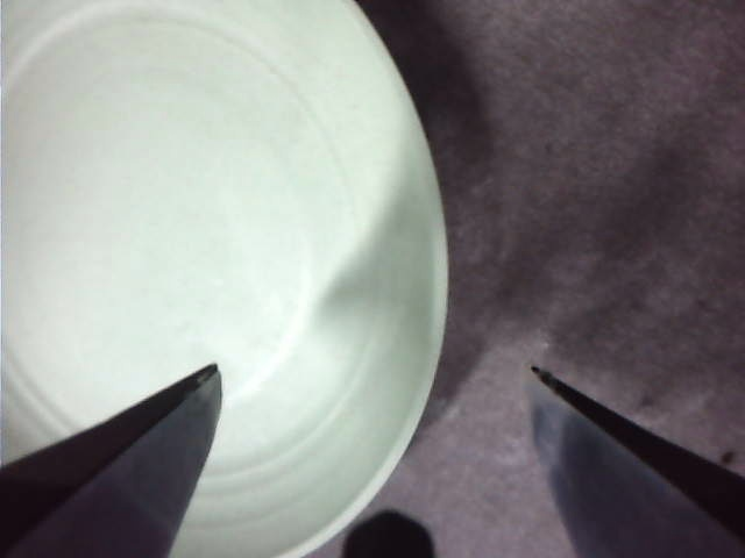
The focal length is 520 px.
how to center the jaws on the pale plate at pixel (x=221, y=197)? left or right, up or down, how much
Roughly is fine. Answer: Slide 49 mm left and 37 mm up.
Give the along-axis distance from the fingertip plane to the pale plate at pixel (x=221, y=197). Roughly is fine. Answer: 44 mm more.
